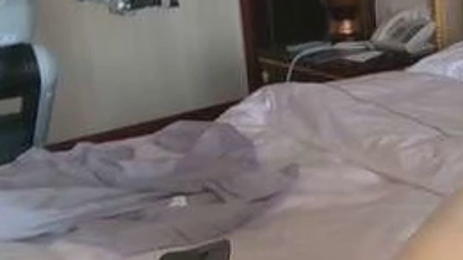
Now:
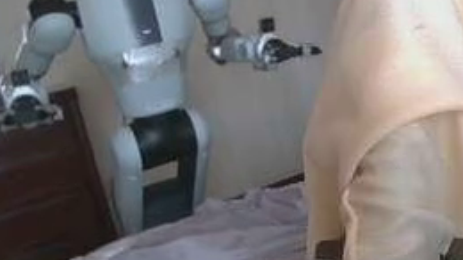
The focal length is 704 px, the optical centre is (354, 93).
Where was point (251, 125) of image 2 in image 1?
[118, 62]
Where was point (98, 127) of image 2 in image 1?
out of view
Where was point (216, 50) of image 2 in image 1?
out of view
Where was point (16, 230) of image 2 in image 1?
out of view
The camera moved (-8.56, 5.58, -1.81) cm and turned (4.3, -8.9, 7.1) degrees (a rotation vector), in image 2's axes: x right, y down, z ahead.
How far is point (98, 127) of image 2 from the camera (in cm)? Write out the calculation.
Same point in image 1: out of view, so can't triangulate
Depth by eye ≈ 329.4 cm
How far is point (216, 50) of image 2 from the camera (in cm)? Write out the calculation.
Same point in image 1: out of view, so can't triangulate
Depth by eye ≈ 217.0 cm
